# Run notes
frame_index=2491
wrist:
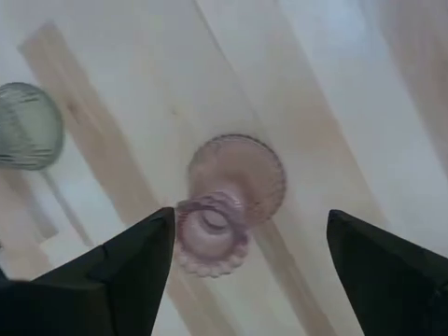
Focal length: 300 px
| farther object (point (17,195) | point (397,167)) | Point (17,195). |
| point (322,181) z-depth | 202 mm. |
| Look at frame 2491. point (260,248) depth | 222 mm. |
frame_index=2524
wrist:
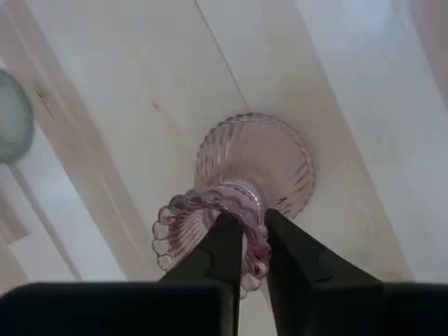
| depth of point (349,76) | 152 mm. |
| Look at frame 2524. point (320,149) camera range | 164 mm. |
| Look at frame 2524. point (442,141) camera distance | 149 mm. |
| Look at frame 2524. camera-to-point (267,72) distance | 161 mm. |
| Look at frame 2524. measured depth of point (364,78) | 151 mm. |
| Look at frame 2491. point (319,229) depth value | 210 mm. |
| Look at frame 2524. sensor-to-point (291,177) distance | 155 mm. |
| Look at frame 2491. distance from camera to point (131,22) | 204 mm. |
